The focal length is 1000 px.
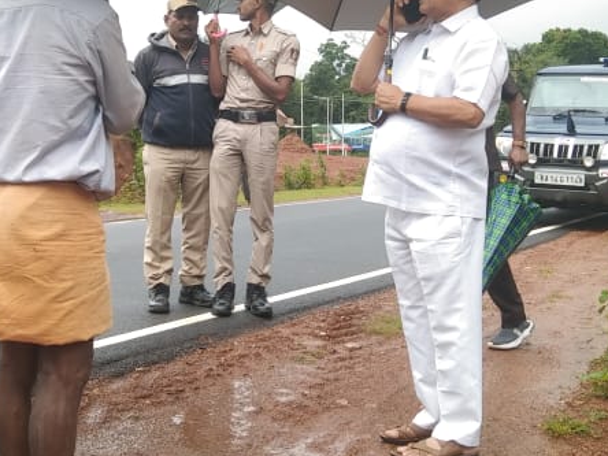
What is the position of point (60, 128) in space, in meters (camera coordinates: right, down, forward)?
(-0.68, -0.28, 2.74)

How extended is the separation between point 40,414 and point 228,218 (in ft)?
12.7

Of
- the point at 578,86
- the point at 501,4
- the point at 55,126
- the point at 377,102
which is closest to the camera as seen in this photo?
the point at 55,126

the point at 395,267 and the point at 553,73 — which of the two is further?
the point at 553,73

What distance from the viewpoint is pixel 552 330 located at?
250 inches

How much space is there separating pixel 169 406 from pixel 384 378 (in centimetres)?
116

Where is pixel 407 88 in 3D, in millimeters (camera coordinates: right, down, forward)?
(412, -561, 3982)

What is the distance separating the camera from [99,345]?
589cm

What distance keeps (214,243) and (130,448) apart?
279cm

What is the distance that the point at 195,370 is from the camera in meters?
5.42

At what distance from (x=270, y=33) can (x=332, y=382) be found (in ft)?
8.12

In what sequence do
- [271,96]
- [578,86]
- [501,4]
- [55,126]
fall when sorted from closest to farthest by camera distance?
[55,126] → [501,4] → [271,96] → [578,86]

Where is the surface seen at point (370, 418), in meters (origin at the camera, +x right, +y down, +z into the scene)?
(0.30, 0.85, 4.57)

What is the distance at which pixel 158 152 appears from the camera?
6665 mm

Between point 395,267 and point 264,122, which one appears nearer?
point 395,267

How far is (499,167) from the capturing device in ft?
17.8

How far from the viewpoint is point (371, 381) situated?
17.1ft

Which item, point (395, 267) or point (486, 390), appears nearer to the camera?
point (395, 267)

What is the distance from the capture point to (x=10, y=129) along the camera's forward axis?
107 inches

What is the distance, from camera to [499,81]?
3842 millimetres

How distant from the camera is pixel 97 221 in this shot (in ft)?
9.47

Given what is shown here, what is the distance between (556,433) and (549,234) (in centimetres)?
772

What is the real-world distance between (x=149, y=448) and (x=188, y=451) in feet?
0.54
